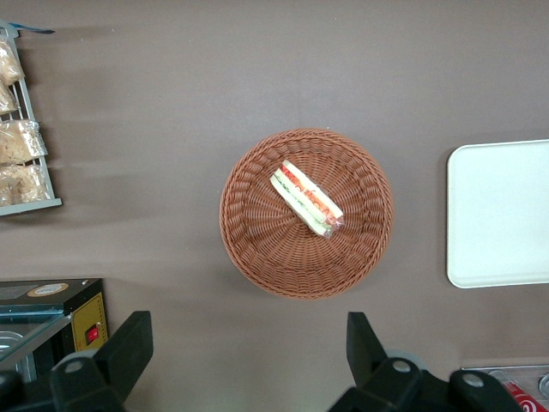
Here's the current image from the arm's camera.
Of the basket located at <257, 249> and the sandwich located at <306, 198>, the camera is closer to the sandwich.
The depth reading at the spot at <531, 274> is 62.2 cm.
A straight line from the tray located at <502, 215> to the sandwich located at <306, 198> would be 38.0 cm long.
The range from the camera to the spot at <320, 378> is 66.3 cm.
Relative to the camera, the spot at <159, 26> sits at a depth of 57.2 cm.
